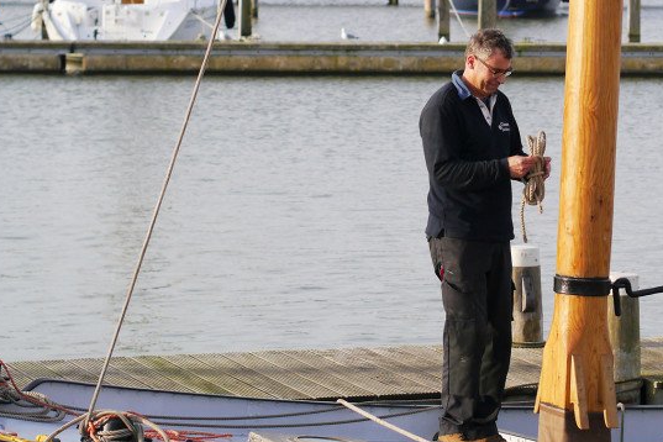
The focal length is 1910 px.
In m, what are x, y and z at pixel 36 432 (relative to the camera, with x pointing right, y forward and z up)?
(-1.12, 7.34, -0.80)

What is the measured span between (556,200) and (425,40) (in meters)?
22.8

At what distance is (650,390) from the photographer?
9.92 meters

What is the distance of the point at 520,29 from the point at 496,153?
133 ft

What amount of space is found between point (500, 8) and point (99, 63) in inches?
784

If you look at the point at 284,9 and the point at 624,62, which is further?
the point at 284,9

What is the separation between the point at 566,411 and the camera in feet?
23.4

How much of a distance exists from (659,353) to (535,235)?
8851 millimetres

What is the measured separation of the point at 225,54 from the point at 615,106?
988 inches

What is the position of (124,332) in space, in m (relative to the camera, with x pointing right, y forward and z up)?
(-1.68, 15.69, -0.91)

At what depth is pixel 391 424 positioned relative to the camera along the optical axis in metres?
8.17

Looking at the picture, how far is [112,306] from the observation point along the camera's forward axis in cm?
1679

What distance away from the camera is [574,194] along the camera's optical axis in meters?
6.99

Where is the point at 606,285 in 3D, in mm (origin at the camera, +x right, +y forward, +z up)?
(1015, 7009, -240)

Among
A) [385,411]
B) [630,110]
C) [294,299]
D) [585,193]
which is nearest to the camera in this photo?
[585,193]

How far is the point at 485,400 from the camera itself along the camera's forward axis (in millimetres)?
7724

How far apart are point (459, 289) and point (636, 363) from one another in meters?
2.56

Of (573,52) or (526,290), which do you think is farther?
(526,290)

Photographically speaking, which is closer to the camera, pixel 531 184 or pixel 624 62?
pixel 531 184

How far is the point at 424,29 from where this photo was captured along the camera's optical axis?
155 feet

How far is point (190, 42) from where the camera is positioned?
32212 millimetres

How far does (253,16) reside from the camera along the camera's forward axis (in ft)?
163

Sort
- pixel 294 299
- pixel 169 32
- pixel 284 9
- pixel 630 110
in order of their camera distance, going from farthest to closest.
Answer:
pixel 284 9 → pixel 169 32 → pixel 630 110 → pixel 294 299
